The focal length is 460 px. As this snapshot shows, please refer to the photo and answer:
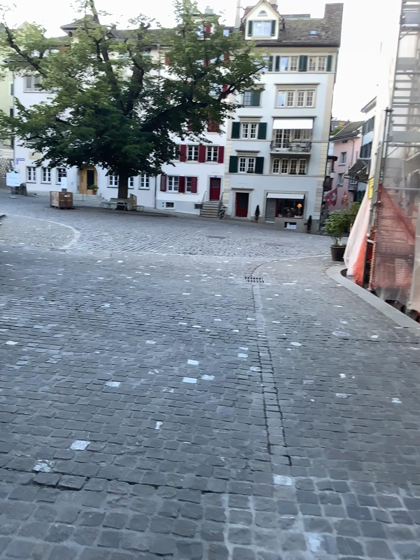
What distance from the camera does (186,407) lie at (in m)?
3.06

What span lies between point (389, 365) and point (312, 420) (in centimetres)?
142

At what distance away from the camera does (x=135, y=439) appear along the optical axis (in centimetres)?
257

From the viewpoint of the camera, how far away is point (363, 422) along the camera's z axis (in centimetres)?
297

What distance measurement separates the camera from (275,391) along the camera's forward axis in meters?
3.42

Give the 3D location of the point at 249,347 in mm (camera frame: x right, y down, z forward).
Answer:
(380, 700, 4391)

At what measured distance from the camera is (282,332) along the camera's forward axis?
495cm

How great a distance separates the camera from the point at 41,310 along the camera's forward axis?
196 inches

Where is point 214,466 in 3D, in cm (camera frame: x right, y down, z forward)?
(3, 99, 239)

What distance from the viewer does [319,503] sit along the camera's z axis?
2146 millimetres

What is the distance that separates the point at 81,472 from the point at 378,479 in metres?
1.48

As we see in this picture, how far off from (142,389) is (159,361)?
61 centimetres

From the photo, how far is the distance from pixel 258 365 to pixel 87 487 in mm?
2089

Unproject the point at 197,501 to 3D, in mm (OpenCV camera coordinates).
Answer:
(-56, 1027, 2100)

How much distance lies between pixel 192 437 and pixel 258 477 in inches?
19.0

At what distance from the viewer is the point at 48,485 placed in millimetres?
2115

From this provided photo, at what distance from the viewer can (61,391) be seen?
3.12 m
